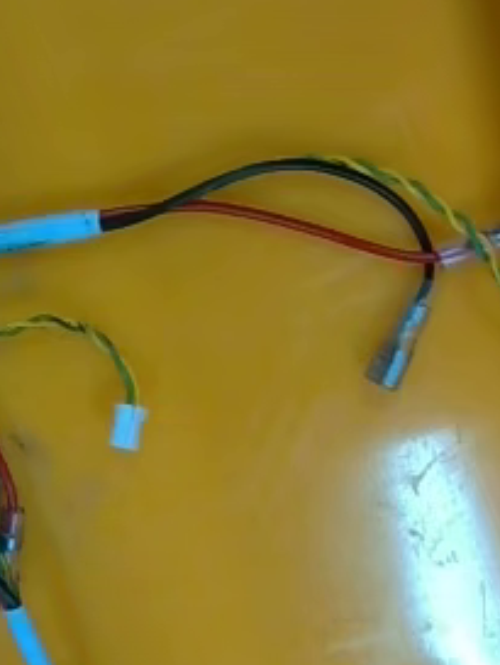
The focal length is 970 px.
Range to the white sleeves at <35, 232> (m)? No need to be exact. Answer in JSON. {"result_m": 0.17}
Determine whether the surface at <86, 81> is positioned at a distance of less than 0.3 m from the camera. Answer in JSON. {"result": true}
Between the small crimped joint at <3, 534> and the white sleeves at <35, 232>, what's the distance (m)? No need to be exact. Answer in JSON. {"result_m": 0.06}
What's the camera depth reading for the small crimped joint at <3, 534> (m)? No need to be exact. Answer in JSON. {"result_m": 0.18}
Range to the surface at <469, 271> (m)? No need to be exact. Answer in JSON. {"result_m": 0.19}
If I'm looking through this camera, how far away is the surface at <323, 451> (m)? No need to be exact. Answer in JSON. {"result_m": 0.19}
